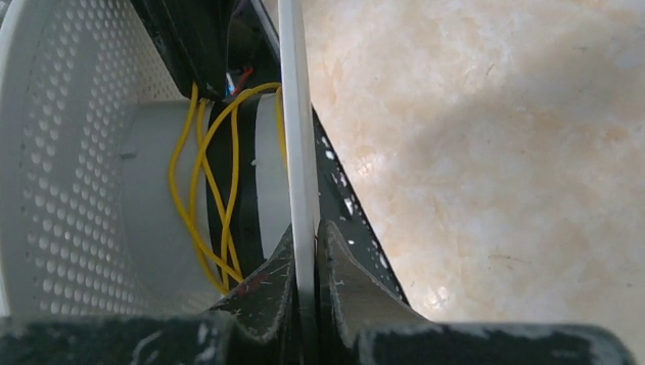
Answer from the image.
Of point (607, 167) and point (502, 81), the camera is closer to point (607, 167).
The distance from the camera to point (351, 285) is 9.1 cm.
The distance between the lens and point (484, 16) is 38.5 cm.
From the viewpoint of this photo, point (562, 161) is 33.3 cm away.
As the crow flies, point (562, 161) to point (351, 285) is 30.2 cm.
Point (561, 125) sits 33.6 cm from the camera.
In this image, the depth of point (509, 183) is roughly 35.5 cm.
